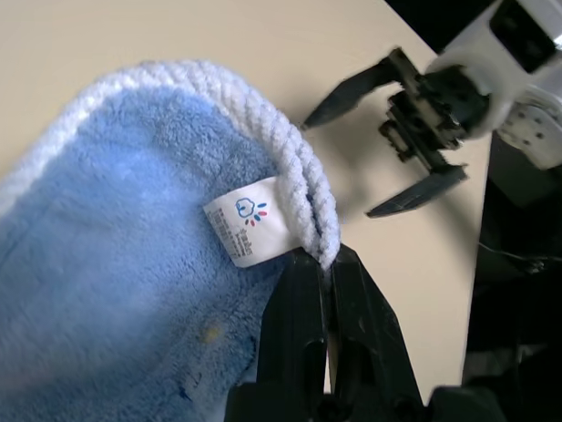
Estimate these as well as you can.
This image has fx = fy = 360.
### Pick the farther one: the little white tag located at (249, 219) or pixel (62, 86).
That would be pixel (62, 86).

### Which one is closer up, pixel (178, 281) or pixel (41, 79)?
It's pixel (178, 281).

### Kindly provide the distance between pixel (73, 223) and the little white tag located at (249, 219).
~6.3 cm

